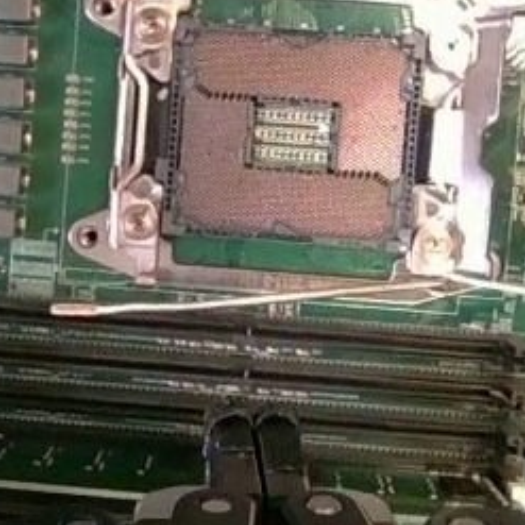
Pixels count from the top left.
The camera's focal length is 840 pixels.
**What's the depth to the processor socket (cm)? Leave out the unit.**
19.9

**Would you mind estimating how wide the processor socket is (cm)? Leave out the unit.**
5.9

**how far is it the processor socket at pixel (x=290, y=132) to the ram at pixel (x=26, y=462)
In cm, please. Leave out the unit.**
9.6

